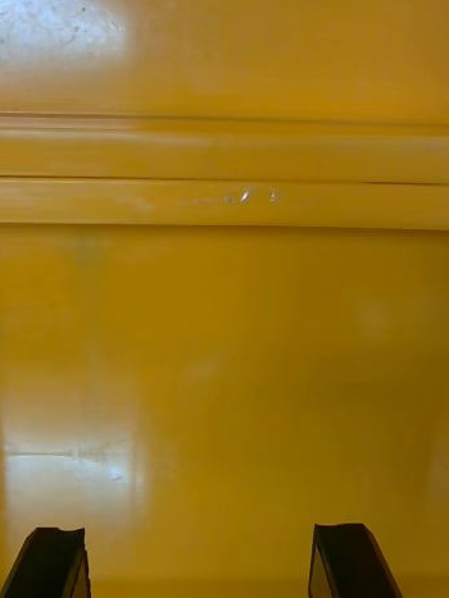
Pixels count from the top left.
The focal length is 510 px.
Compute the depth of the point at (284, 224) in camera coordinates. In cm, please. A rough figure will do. 17 centimeters.
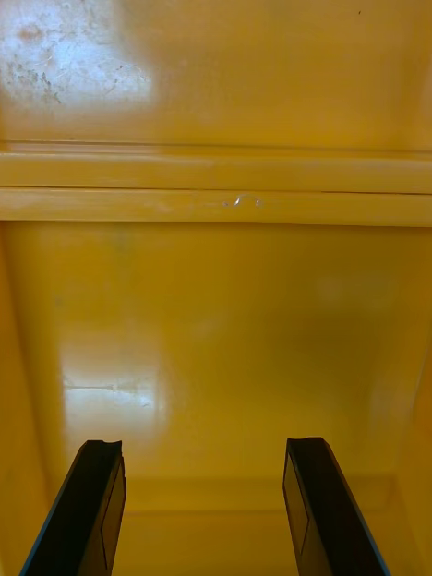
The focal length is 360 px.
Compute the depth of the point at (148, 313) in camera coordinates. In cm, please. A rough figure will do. 26 centimeters.
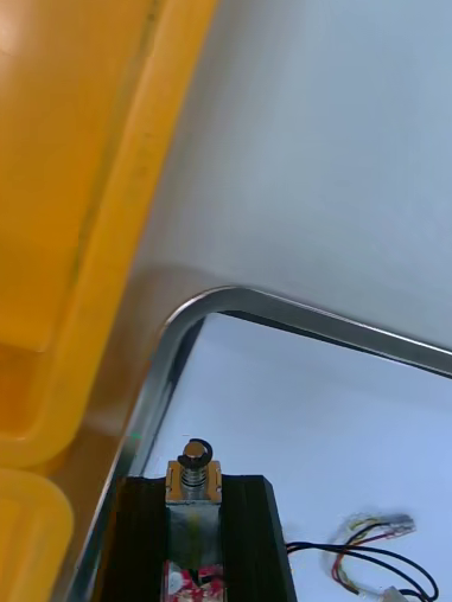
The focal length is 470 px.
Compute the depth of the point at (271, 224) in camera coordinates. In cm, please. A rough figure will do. 24 centimeters.
